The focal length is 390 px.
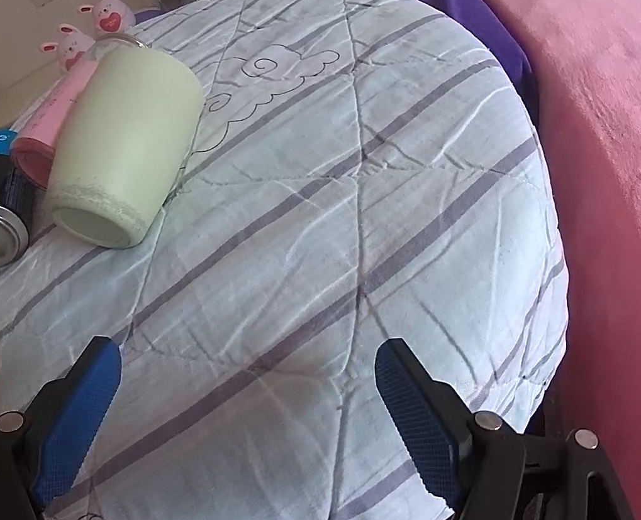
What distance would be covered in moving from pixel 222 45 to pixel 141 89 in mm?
157

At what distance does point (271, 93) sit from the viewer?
9.34 inches

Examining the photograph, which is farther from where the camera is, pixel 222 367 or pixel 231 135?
pixel 231 135

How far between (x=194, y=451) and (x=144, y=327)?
65 millimetres

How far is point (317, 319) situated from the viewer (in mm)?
149

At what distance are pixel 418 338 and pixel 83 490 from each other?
15.7cm

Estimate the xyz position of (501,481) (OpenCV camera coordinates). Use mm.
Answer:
(37, 42, 60)

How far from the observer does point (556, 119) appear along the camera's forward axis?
1.389ft

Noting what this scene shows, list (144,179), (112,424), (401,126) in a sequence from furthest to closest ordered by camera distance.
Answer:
1. (401,126)
2. (144,179)
3. (112,424)

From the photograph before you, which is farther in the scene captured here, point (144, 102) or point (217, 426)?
point (144, 102)

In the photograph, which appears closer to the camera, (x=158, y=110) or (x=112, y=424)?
(x=112, y=424)

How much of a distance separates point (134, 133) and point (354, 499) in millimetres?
189

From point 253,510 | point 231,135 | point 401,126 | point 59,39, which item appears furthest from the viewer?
point 59,39

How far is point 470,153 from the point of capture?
0.584 feet

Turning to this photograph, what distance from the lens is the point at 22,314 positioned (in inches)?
7.46

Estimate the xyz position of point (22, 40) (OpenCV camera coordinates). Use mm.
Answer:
(-1208, -942, 1080)

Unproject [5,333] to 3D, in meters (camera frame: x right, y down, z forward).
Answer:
(-0.196, 0.051, 0.185)

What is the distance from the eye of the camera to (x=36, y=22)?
102.3 centimetres

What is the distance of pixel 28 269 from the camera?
21.0cm

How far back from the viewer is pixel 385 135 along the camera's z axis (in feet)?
0.637

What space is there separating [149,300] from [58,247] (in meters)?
0.102

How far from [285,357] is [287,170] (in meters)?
0.098

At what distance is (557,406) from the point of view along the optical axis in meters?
0.450
